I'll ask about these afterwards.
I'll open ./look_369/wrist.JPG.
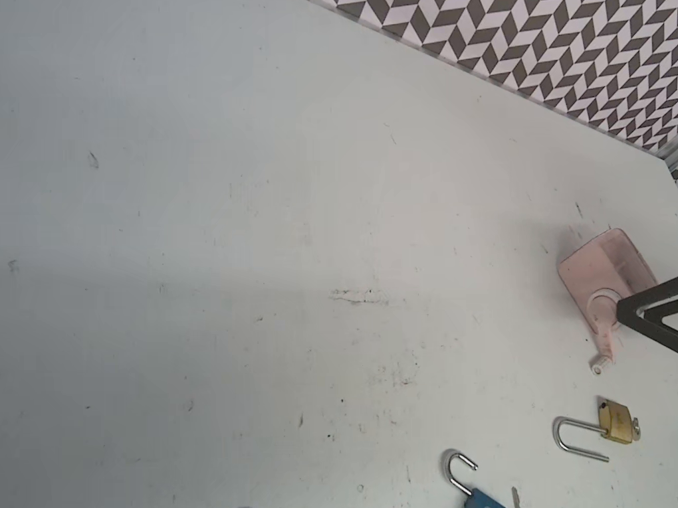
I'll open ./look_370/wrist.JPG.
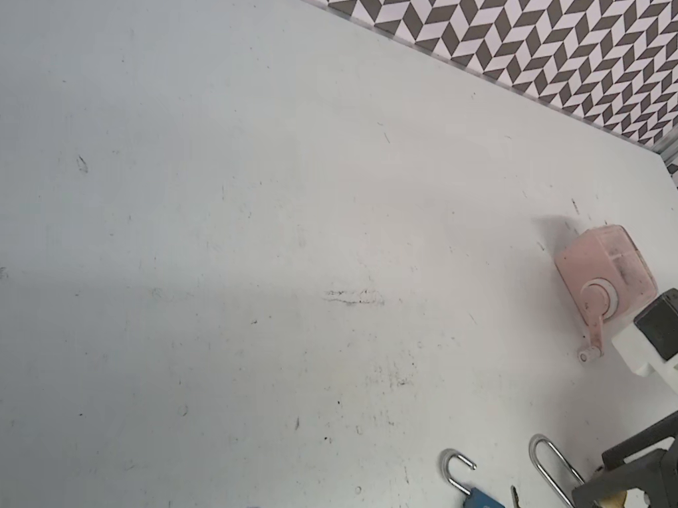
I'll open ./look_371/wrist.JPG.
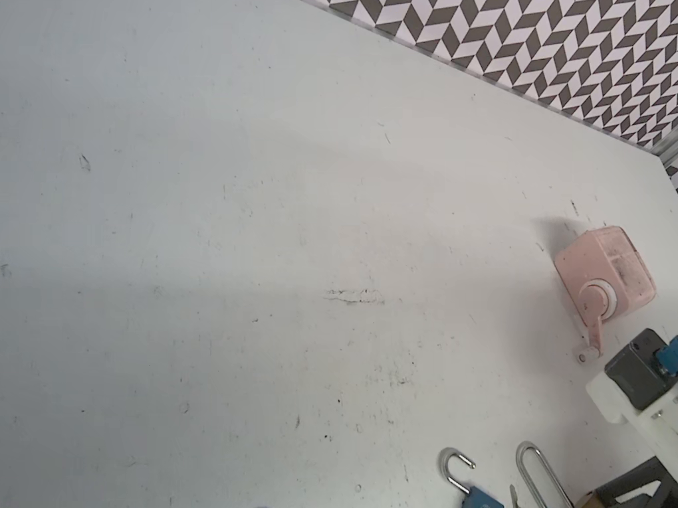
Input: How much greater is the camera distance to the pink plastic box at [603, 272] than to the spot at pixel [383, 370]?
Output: 2.5 inches
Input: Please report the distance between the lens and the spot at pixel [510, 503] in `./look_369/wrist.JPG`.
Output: 10.4 inches
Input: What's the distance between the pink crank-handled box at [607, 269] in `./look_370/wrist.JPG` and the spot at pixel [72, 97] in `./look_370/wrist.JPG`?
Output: 15.2 inches
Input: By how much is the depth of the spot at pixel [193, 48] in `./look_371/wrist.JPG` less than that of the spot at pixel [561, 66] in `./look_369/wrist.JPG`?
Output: 6.3 inches
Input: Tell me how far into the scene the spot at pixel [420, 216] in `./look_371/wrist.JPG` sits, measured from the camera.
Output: 14.4 inches
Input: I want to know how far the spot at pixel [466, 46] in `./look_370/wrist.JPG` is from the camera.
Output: 20.2 inches
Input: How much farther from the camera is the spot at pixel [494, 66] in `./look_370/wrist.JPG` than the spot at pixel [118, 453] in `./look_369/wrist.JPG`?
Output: 12.3 inches
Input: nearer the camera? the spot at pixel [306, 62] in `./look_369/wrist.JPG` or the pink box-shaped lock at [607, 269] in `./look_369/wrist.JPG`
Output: the pink box-shaped lock at [607, 269] in `./look_369/wrist.JPG`
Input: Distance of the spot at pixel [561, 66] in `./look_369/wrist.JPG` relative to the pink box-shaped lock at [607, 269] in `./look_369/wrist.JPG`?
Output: 12.0 inches
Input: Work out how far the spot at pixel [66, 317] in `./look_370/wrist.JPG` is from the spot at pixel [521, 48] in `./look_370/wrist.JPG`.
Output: 20.0 inches
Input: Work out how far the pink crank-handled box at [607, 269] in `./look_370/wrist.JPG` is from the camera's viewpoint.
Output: 13.6 inches
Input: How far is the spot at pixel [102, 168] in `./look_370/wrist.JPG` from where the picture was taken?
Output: 11.6 inches
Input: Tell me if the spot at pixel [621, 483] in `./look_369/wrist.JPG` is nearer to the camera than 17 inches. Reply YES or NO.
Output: YES
